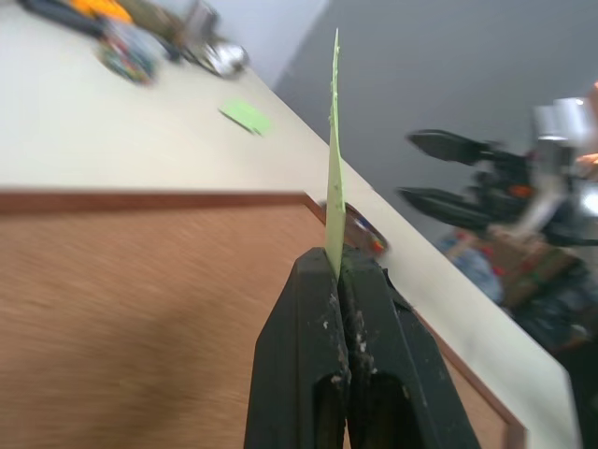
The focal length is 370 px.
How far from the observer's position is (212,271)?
0.743 ft

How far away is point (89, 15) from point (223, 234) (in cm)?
35.6

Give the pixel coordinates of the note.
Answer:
(334, 187)

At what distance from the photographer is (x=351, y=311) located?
2.62 inches

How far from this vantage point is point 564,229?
27.4cm

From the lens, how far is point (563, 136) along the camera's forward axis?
252 mm

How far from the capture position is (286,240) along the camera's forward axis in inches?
12.11

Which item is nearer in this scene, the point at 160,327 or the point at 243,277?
the point at 160,327

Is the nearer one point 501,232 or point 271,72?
point 501,232

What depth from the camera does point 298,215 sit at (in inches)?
14.08

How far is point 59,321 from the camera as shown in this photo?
150 mm

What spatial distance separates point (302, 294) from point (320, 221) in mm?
310

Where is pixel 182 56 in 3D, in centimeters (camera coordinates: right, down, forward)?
(-18.5, -27.3, 57.8)

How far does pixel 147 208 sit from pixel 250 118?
33.4 cm

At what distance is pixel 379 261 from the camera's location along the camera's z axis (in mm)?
414

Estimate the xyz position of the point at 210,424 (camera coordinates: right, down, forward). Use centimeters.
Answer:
(-3.7, 8.4, 15.4)

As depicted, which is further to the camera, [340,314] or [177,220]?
[177,220]

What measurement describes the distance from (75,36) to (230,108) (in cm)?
19.7
